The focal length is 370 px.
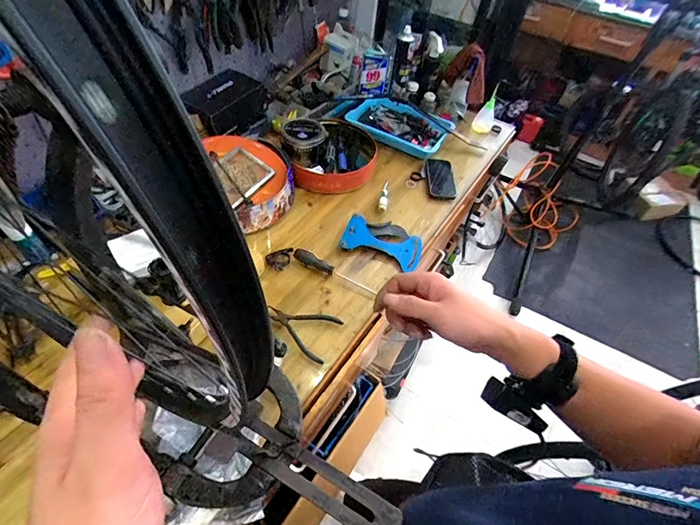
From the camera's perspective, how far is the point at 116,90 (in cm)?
89.6

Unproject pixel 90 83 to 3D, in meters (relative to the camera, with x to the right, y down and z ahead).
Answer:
(-0.615, -0.423, 0.875)

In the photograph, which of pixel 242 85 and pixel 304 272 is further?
pixel 242 85

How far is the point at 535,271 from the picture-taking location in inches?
82.72

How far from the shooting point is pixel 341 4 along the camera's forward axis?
1.27 m

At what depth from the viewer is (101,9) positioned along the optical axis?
79.2 cm

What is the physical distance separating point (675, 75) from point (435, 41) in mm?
1711

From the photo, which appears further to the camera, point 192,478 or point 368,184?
point 368,184

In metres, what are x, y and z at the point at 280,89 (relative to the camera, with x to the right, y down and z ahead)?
(-0.218, -0.545, 1.166)

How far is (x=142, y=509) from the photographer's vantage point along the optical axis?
14.6cm

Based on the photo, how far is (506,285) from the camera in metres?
2.00

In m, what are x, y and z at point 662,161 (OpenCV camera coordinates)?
(1.862, -0.605, 2.206)

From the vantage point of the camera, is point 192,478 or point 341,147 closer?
point 192,478

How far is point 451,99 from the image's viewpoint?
4.557 ft

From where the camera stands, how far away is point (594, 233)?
2.37 m

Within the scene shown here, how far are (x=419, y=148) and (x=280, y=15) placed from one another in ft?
1.93

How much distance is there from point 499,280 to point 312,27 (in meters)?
1.50

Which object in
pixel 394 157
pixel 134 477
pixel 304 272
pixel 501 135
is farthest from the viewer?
pixel 501 135

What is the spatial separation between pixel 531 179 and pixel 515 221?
283 mm

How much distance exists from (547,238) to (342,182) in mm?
1665

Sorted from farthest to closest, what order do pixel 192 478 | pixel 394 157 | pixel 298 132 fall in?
pixel 394 157
pixel 298 132
pixel 192 478

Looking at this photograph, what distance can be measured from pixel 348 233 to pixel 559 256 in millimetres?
1804

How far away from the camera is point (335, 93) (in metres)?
1.28
